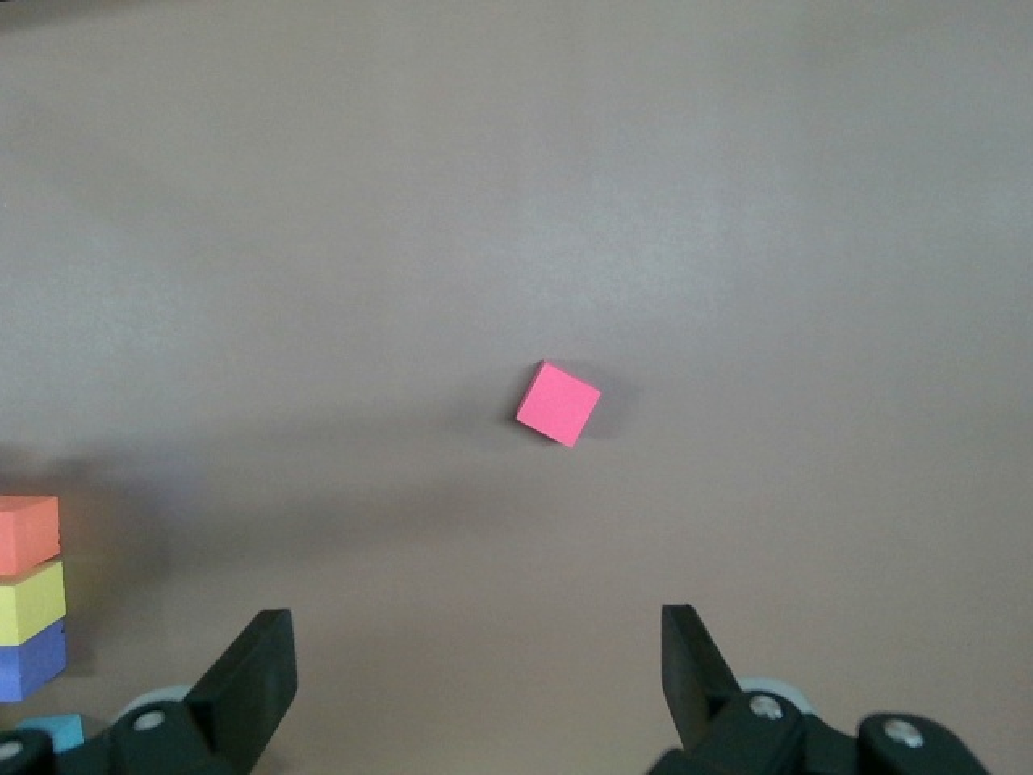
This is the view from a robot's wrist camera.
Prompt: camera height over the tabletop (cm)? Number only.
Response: 63.6

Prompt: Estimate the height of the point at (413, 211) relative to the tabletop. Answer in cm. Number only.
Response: 0.0

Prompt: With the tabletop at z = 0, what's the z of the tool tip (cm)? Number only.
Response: 47.9

